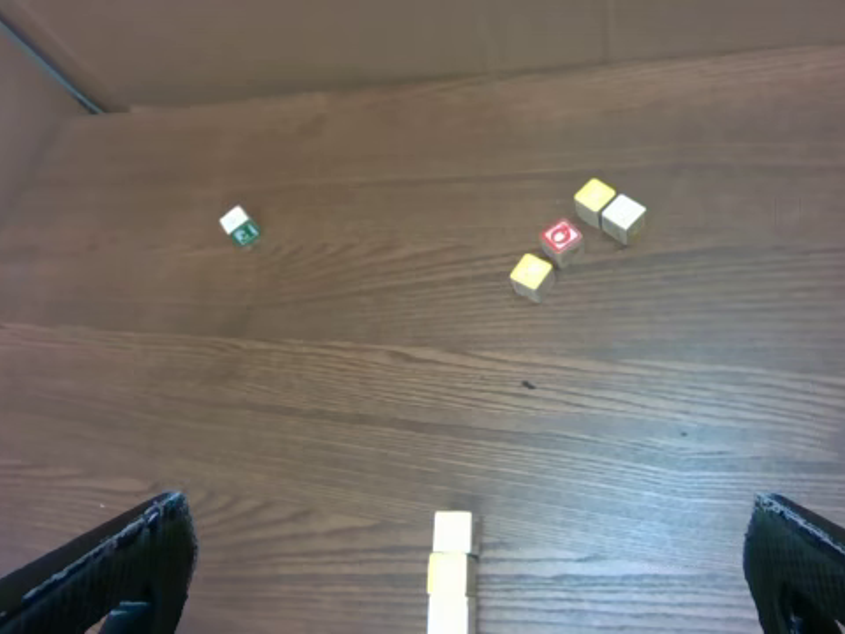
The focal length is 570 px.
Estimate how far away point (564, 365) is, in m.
0.514
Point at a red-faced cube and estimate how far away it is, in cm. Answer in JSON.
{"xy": [564, 243], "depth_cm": 53.6}
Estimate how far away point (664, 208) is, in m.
0.556
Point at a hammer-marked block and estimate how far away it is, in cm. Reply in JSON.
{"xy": [595, 194], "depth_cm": 55.0}
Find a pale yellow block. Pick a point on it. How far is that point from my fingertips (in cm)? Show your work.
Where the fingertips would meet: at (465, 524), depth ~ 9.5 cm
Pale yellow block: at (449, 564), depth ~ 43.3 cm
Forward = object depth - fingertip depth = 43.3 - 9.5 = 33.8 cm
Right of the fingertips ~ -1.3 cm
Down from the fingertips ~ 15.5 cm
Distance = sqrt(forward**2 + right**2 + down**2) = sqrt(33.8**2 + (-1.3)**2 + 15.5**2) = 37.2 cm
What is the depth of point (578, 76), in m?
0.666
